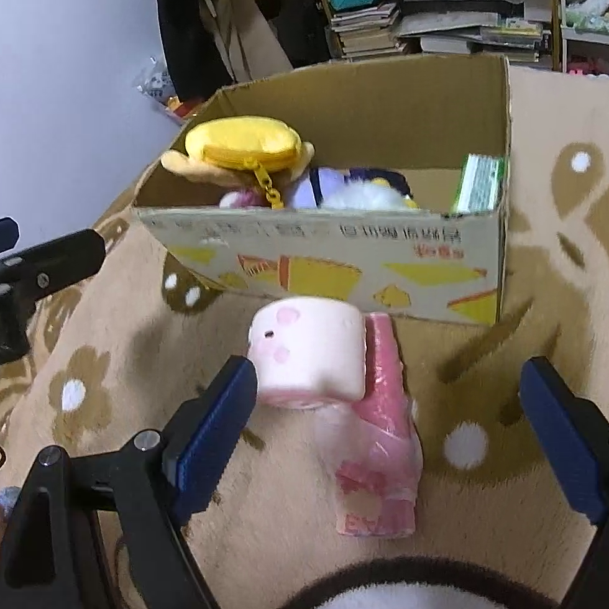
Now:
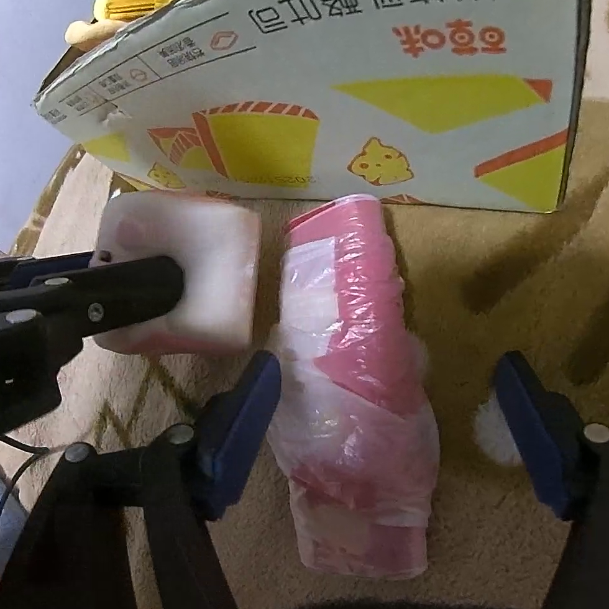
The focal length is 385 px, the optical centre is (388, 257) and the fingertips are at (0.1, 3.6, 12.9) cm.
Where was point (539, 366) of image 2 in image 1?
[482, 415]
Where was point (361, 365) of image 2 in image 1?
[379, 409]
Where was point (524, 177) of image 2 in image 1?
[475, 308]
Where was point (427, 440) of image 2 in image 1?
[416, 454]
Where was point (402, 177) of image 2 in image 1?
[405, 304]
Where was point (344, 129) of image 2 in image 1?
[376, 279]
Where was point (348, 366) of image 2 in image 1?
[371, 410]
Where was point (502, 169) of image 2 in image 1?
[462, 304]
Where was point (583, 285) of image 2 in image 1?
[510, 368]
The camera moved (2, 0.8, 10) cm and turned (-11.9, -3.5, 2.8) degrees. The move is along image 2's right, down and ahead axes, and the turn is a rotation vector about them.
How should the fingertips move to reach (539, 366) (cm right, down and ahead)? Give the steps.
Match in image 1: (482, 415)
Lens distortion: too large to triangulate
Depth ≈ 11.9 cm
Right of the camera ≈ 5.1 cm
Down from the camera ≈ 3.7 cm
Offset = (right, down, depth) - fingertips = (5.1, 3.7, 11.9) - (0.1, 3.6, 12.9) = (5.0, 0.1, -1.0) cm
Between the fingers? maybe
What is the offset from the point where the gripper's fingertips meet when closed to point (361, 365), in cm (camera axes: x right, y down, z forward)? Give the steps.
Match in image 1: (379, 409)
Lens distortion: small
Corrected for the turn = (379, 409) rotated by (11.9, 3.5, -2.8) degrees = (408, 322)
Disparity in x = 408 - 361 = 47 px
Pixels from centre = 408 - 388 = 20 px
Depth = (focal length * move right - pixels from centre * move ahead) / disparity = (385 * 2 - 20 * 10) / 47 = (770 - 200) / 47 = 570 / 47 = 12.1 cm
Right of the camera = (x - centre x) * depth / focal length = (361 - 388) * 12.1 / 385 = -0.8 cm
Down from the camera = (y - centre y) * depth / focal length = (365 - 257) * 12.1 / 385 = 3.4 cm
Offset = (right, down, depth) - fingertips = (-0.8, 3.4, 12.1) - (0.1, 3.6, 12.9) = (-0.9, -0.2, -0.8) cm
Between the fingers? yes
